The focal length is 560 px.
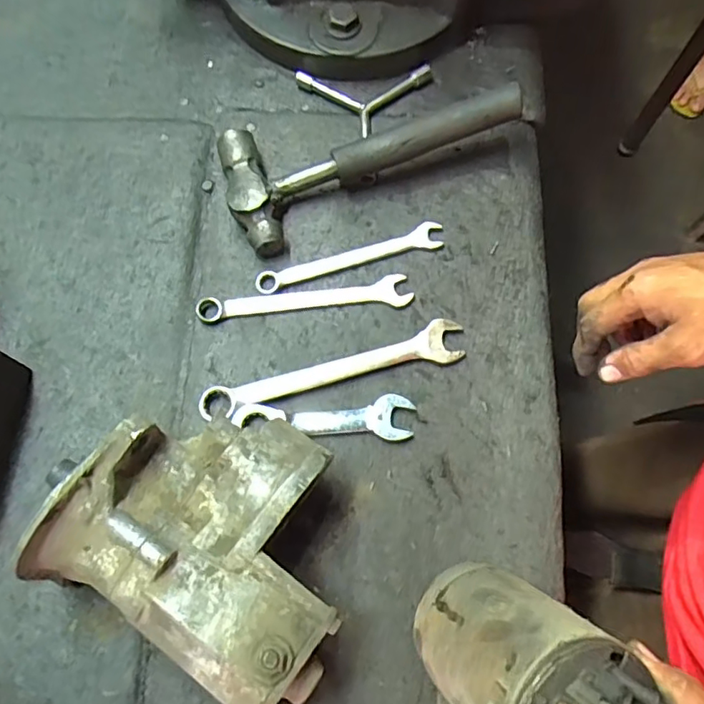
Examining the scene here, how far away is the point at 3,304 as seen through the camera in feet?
1.447

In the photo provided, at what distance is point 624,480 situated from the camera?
0.588 metres

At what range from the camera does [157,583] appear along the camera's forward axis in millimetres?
302

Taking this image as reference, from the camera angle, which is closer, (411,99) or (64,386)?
(64,386)

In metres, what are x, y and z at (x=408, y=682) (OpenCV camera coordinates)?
(0.038, 0.221, 0.378)

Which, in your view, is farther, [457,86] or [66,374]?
[457,86]

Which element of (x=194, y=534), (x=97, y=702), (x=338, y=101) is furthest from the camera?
(x=338, y=101)

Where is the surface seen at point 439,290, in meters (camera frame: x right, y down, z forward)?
(0.071, -0.050, 0.460)

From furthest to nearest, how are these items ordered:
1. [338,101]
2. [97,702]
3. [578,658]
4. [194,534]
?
[338,101] → [97,702] → [194,534] → [578,658]

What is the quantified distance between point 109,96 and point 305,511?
41.0 cm

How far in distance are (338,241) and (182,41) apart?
0.847 feet

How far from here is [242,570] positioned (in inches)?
12.29

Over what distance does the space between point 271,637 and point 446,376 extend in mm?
226

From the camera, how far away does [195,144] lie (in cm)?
49.4

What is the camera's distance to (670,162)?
62.66 inches

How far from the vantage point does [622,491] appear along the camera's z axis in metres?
0.587

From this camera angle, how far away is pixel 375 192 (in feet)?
1.586

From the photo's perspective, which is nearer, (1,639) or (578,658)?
(578,658)

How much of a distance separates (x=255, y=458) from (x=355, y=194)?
25.7 cm

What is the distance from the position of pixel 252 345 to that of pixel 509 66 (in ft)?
1.162

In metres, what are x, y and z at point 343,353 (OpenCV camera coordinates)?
(-0.007, 0.001, 0.441)

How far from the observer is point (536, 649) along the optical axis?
266mm

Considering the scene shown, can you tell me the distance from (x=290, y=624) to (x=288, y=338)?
210 millimetres
